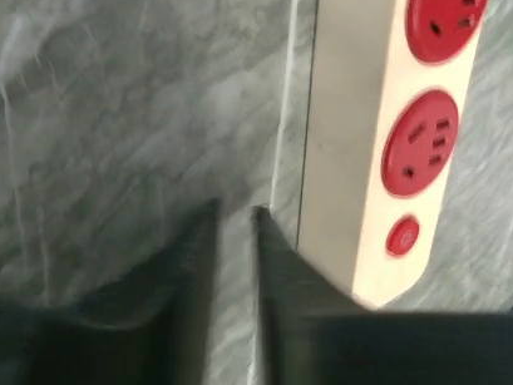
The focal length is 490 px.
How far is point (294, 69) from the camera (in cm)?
15.2
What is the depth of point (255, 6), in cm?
13.4
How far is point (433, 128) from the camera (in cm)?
15.4
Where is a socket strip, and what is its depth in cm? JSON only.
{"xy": [395, 67], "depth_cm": 13.4}
